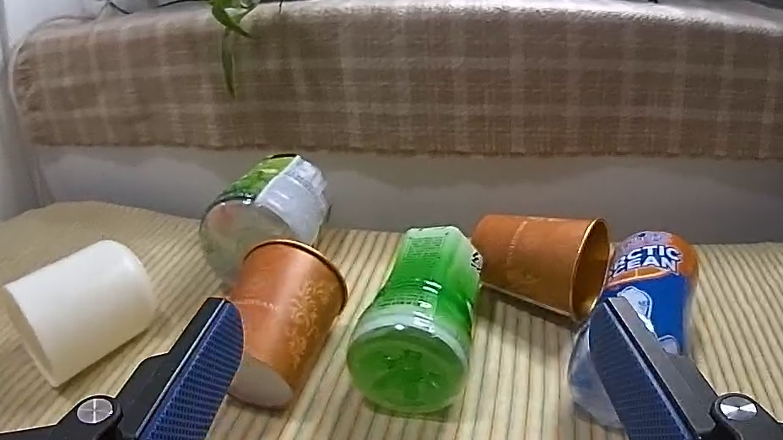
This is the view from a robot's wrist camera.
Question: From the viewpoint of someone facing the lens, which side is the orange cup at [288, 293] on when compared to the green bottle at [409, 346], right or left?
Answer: right

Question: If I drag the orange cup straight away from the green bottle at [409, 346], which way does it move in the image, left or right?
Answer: left

